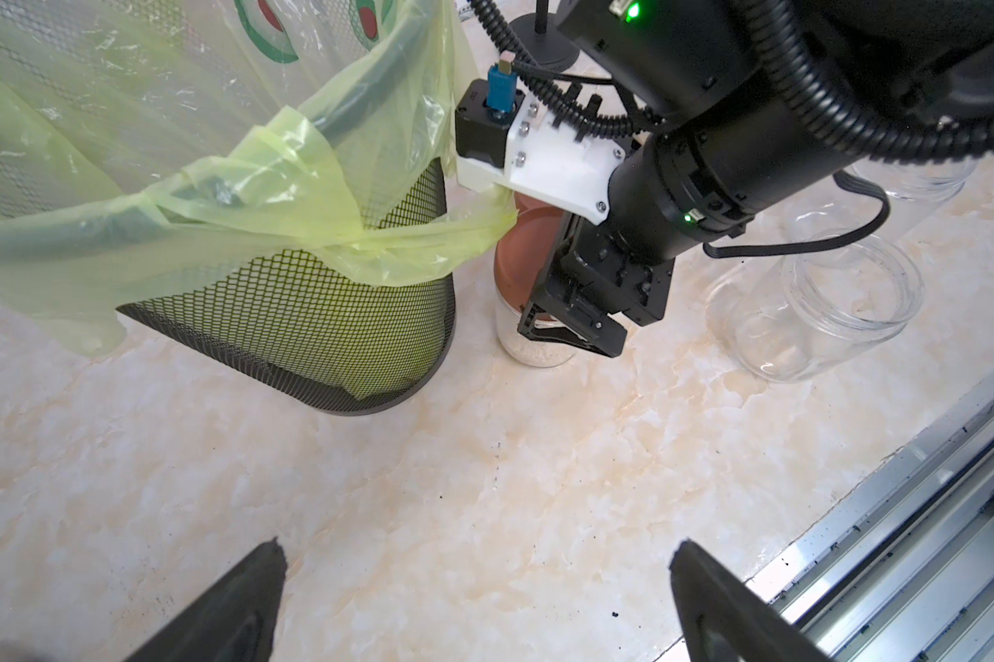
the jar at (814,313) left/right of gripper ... right
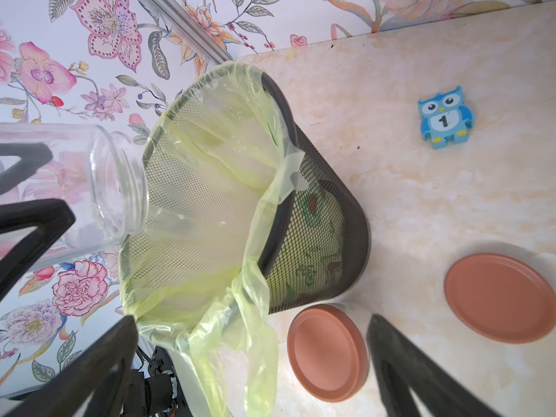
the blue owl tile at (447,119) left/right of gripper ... right
